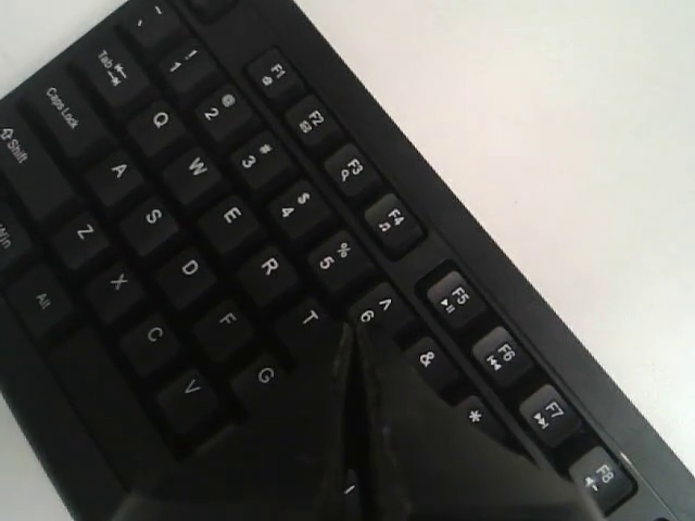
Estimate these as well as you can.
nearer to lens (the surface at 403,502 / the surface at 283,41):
surface at 403,502
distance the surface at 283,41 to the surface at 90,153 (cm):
6.9
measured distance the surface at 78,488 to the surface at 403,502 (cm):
14.3
